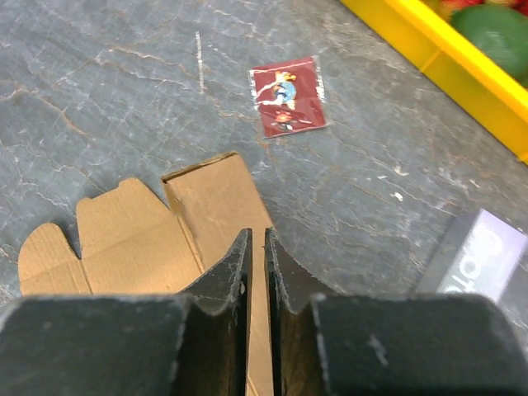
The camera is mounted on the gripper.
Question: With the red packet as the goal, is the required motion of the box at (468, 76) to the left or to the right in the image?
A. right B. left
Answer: B.

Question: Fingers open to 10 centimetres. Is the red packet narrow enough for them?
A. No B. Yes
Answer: B.

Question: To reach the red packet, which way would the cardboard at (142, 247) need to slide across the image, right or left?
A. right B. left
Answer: A.

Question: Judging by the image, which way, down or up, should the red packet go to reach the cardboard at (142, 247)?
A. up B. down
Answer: B.

